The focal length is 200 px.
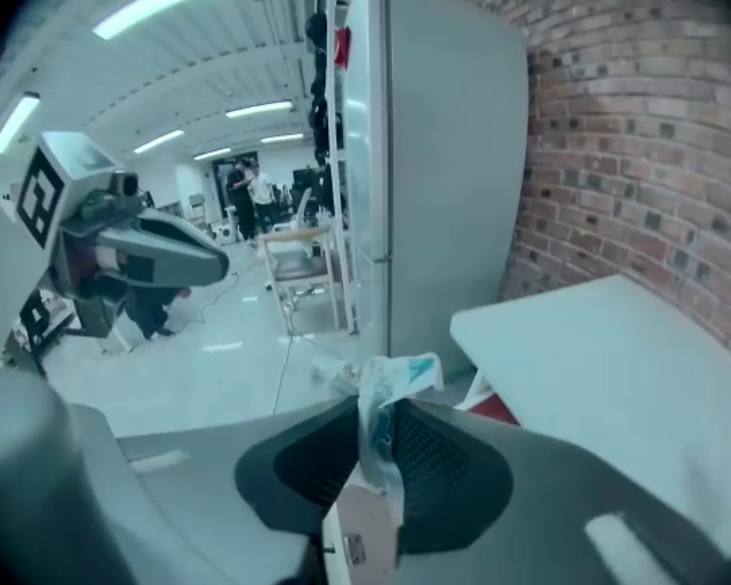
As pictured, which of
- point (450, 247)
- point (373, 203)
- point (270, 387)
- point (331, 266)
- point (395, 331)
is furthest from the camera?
point (331, 266)

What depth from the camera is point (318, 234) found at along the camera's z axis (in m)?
1.057

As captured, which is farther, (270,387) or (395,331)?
(270,387)

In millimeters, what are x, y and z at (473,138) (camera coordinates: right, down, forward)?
(294, -440, 453)

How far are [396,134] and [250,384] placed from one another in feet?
4.237

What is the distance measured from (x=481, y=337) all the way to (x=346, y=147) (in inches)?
34.91

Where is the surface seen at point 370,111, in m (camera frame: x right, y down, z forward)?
(0.005, -0.422, 0.389)

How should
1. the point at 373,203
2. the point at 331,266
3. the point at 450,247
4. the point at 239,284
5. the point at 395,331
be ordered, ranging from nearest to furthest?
the point at 373,203 < the point at 450,247 < the point at 395,331 < the point at 331,266 < the point at 239,284

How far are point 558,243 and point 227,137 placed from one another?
6612 mm

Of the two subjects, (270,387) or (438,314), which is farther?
(270,387)

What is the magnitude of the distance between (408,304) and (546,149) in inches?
28.76

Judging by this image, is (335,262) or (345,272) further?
(335,262)

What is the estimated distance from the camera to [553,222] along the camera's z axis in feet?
1.661

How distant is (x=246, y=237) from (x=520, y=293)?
15.131ft

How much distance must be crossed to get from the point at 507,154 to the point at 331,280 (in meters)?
1.055

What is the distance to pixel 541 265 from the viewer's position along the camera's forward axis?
0.584 m

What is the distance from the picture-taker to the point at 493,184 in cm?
52.9

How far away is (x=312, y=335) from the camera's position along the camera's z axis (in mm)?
1358

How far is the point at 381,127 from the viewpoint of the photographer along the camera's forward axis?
41.1cm

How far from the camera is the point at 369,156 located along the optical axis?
451mm

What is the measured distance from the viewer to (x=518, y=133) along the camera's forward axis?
45.4 cm

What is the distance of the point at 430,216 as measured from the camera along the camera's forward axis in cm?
54.5

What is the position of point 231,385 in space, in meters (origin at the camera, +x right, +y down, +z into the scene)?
(-0.776, 0.524, 1.006)
